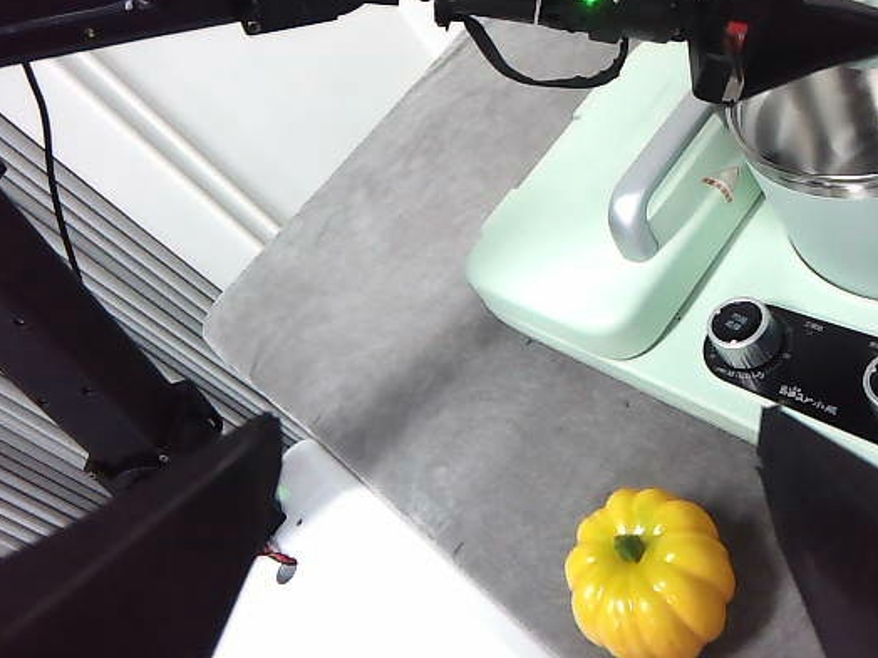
Relative to the end effector, the yellow pumpkin falls on the right.
In the wrist camera image, the vertical offset of the yellow pumpkin from the gripper's pointing line is 19 cm down.
Along the gripper's pointing direction, the yellow pumpkin lies ahead of the fingertips by 17 cm.
